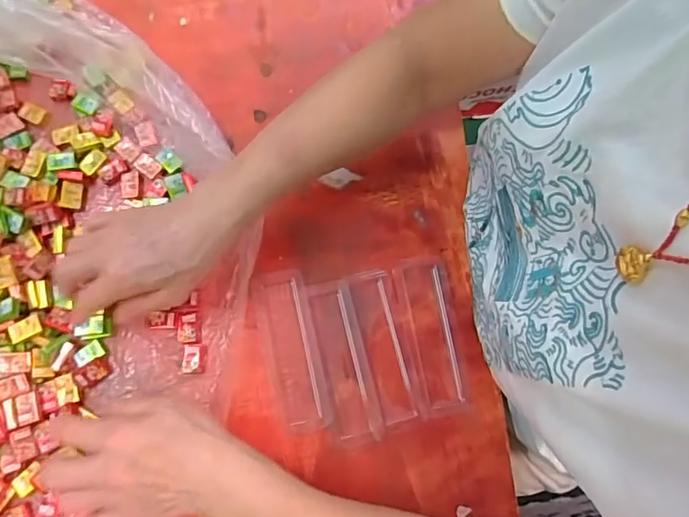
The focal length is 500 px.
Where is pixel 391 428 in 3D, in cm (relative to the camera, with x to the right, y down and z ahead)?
(3.9, 14.3, 42.4)

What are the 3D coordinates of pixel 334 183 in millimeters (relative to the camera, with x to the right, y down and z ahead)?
(-9, -72, 480)

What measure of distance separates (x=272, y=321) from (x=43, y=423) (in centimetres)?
20.9

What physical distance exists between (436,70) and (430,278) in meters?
0.183

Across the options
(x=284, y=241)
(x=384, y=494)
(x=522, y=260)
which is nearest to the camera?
(x=522, y=260)

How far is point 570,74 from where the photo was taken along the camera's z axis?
284 mm

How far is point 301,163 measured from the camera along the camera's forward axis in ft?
1.268

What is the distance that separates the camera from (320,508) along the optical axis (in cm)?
33.7

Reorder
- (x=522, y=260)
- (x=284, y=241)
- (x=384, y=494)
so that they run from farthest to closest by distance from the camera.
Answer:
1. (x=284, y=241)
2. (x=384, y=494)
3. (x=522, y=260)

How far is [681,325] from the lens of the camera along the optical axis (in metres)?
0.224

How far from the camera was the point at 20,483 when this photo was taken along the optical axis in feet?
1.346

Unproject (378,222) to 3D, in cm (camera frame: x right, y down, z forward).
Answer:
(3.2, -3.4, 47.3)

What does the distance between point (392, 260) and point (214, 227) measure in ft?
0.551

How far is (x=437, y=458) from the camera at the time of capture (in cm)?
42.6

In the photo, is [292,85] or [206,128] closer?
[206,128]

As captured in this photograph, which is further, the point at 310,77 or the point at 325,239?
the point at 310,77

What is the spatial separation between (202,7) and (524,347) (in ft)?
1.521

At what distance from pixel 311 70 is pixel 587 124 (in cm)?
32.4

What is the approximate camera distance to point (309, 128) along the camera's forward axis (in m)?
0.381

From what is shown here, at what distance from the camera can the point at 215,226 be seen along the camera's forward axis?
376 millimetres

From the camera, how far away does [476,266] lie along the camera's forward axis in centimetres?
40.9

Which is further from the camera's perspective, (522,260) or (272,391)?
(272,391)

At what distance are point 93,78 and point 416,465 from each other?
46.4 centimetres
